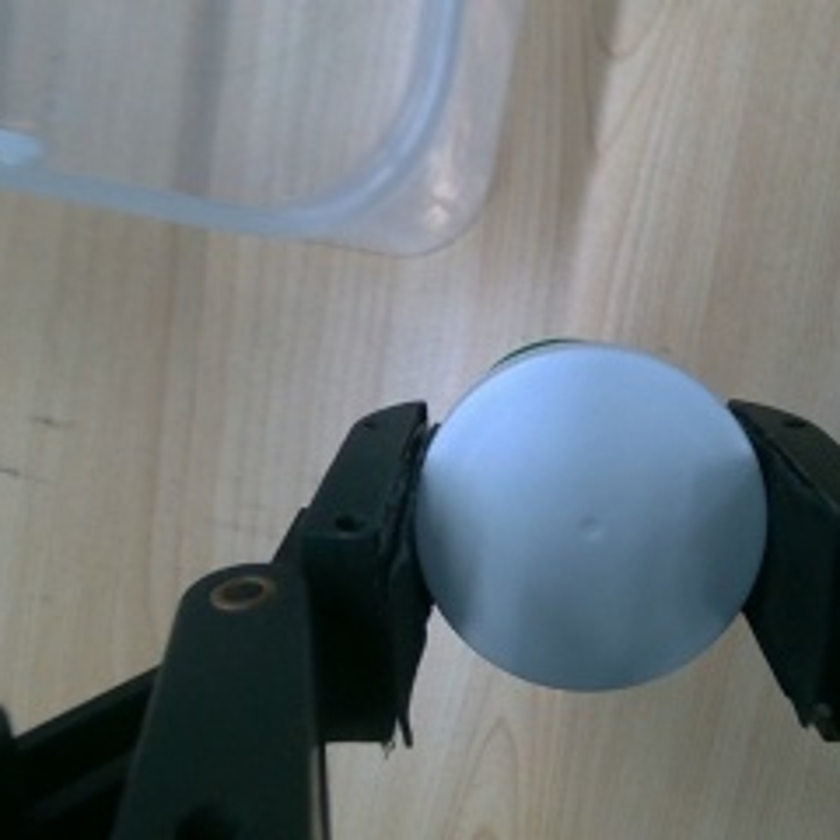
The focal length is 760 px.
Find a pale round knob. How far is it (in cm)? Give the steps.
Pixel: (593, 488)
Opposite edges: (418, 516), (764, 516)
Apparent size = 764 - 418 = 346 px
Physical size ~ 4.0 cm
Distance = focal length * physical size / apparent size = 760 * 4.0 / 346 = 8.8 cm
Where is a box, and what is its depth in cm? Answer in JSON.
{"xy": [278, 117], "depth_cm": 23.4}
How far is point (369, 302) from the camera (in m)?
0.238
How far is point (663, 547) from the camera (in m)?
0.086
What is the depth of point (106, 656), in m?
0.264
